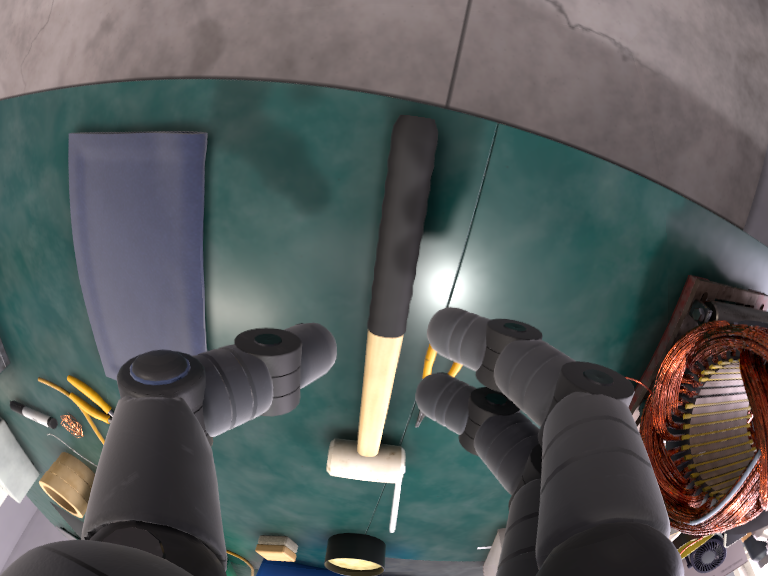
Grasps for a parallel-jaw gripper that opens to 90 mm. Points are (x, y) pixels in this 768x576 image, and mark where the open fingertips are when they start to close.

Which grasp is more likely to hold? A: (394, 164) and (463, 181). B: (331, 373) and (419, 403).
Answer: B

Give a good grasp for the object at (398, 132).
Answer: [[352, 330], [420, 334]]

